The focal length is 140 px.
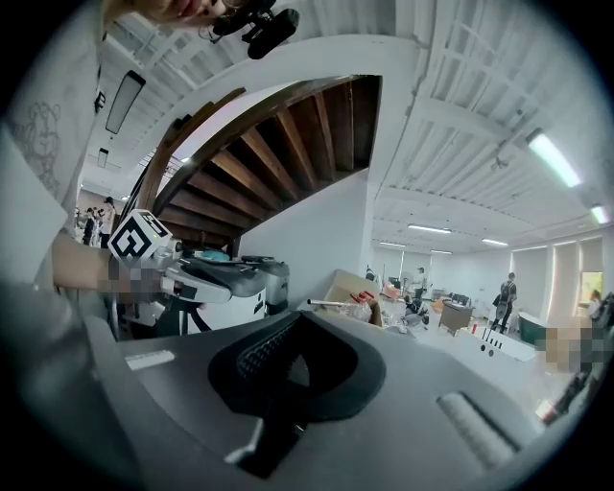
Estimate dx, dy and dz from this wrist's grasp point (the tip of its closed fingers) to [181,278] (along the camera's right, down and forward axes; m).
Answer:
(-0.154, -0.005, 0.047)

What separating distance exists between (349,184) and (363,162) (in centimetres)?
33.4

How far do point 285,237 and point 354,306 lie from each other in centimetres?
123.4

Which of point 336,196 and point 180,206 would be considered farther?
point 336,196

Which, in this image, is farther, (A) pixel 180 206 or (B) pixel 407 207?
(B) pixel 407 207

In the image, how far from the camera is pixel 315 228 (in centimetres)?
184.3

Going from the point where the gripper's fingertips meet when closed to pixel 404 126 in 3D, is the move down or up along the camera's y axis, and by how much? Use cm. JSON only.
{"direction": "up", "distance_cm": 98.0}

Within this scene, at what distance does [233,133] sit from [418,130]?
64.63 inches

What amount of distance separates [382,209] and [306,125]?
285.2 centimetres

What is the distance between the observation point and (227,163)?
95.7 centimetres

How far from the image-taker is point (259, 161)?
1.08 metres

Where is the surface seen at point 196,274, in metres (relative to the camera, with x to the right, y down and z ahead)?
(-0.183, 0.055, 0.207)

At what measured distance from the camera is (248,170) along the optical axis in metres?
1.21

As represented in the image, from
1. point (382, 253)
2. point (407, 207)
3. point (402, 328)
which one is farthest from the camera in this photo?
point (382, 253)

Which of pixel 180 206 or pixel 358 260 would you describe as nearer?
pixel 180 206

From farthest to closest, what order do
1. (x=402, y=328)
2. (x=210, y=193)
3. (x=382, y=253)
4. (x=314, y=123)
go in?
(x=382, y=253), (x=402, y=328), (x=210, y=193), (x=314, y=123)

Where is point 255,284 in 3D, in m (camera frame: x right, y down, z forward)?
(-0.294, 0.252, 0.816)

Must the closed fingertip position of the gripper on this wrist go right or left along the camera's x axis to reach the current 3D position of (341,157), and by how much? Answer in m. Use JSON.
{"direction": "right", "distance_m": 0.409}

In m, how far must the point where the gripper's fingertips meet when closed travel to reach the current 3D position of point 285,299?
1.59

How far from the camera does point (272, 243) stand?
196.8cm

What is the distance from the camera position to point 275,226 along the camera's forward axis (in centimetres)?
196.9

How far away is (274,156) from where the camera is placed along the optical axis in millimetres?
1168

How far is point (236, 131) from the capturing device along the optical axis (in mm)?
729

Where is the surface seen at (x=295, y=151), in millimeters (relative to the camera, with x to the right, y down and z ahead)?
(-80, -772, 1115)

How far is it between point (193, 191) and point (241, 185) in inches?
18.34

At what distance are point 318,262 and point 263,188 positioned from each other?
1.09m

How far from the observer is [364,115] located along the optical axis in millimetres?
985
